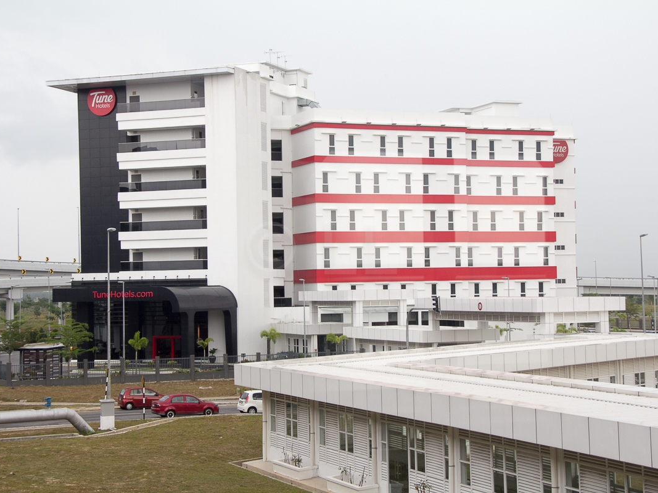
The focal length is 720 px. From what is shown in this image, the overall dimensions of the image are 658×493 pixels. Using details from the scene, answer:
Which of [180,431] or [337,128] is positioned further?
[337,128]

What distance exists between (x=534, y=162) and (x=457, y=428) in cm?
6298

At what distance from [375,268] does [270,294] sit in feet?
35.5

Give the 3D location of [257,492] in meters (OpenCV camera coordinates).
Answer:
(-2.16, 7.44, 21.85)

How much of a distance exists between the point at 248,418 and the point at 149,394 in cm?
998

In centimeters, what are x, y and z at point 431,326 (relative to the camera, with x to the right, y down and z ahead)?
(789, 621, 5583)

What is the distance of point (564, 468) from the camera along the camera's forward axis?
16.9m

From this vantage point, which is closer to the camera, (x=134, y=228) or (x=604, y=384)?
(x=604, y=384)

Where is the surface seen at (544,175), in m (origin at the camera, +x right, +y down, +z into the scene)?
(23.20, -7.61, 78.17)

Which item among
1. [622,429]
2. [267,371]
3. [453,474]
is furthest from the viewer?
[267,371]

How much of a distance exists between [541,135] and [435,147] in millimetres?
12850

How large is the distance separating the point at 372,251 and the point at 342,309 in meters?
8.11

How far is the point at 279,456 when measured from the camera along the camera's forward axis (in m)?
26.4

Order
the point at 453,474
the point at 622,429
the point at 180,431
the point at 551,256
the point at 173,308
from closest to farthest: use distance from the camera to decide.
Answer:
the point at 622,429, the point at 453,474, the point at 180,431, the point at 173,308, the point at 551,256

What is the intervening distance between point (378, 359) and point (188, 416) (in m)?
14.2

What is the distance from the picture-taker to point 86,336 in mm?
61861

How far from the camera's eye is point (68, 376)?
54.7 metres

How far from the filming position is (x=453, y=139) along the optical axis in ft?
246

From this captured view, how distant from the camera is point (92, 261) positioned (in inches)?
2730

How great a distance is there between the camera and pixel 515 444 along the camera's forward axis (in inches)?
708

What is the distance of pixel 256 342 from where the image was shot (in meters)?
68.8

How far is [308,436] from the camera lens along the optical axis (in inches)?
988

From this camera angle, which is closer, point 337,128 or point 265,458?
point 265,458
